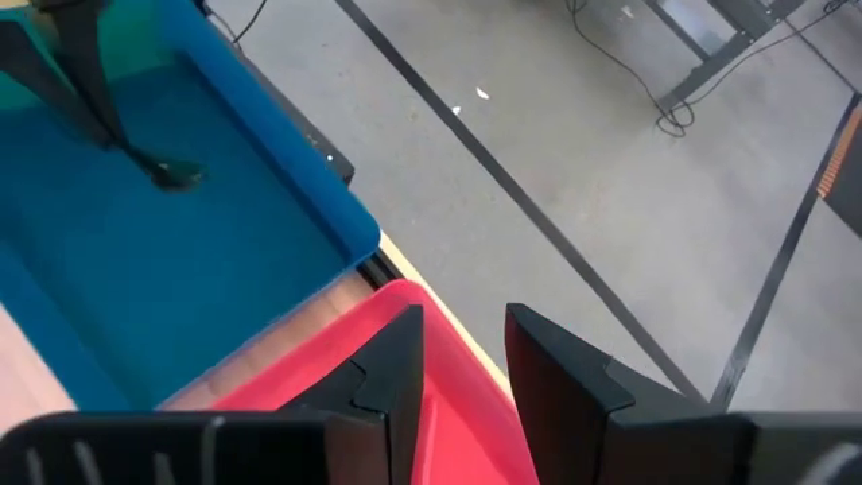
Operator: After spinning the image a half circle, would the blue tray located at <151, 275> lie right or left of centre?
Robot: right
Operator: Sliding the camera sideways to centre the blue tray located at <151, 275>, which way should it move, left or right?
Robot: left
